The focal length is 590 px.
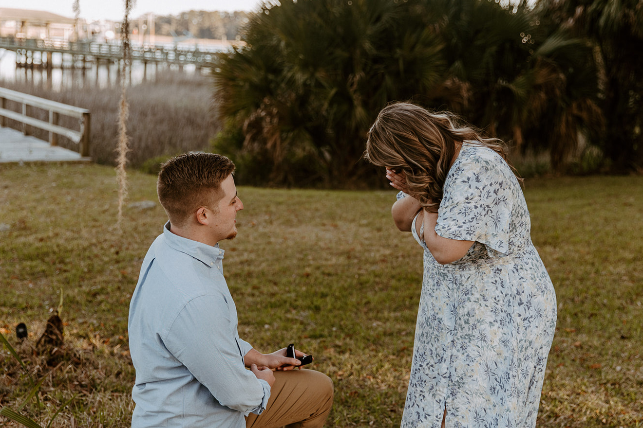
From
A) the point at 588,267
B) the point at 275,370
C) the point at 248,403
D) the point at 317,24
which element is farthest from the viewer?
the point at 317,24

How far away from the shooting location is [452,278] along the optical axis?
2357mm

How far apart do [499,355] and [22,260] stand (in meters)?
5.71

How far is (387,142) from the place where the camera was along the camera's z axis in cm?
226

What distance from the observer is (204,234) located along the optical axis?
201cm

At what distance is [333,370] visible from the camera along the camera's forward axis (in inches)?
170

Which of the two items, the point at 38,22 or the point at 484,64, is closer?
the point at 484,64

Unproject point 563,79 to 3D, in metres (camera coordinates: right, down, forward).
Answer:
(4.93, -2.75, 12.19)

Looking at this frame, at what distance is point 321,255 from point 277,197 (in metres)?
3.36

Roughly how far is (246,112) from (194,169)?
33.6 ft

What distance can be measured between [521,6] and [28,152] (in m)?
10.4

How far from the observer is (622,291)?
19.5 feet

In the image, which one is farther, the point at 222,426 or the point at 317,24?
the point at 317,24

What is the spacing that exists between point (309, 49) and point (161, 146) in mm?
5768

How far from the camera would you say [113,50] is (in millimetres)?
38304

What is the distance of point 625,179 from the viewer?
40.9 ft

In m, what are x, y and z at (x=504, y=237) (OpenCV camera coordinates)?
(0.69, 0.09, 2.22)

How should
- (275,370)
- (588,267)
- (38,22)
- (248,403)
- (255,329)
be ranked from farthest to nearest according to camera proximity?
(38,22), (588,267), (255,329), (275,370), (248,403)

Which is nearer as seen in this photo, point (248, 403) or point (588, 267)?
point (248, 403)

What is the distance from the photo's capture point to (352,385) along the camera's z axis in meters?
4.11

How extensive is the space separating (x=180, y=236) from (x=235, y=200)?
229 mm

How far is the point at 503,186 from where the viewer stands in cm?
222

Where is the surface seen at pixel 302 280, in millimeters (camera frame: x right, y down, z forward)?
(-198, 708, 6257)
